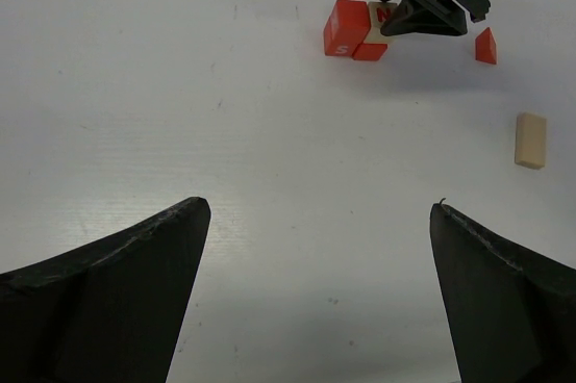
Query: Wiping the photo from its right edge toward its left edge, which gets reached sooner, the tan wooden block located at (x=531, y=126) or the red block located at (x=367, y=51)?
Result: The tan wooden block
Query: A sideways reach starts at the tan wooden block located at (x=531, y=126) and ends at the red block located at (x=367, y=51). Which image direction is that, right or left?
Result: Left
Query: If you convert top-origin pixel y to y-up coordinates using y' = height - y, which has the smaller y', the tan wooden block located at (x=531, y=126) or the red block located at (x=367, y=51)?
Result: The tan wooden block
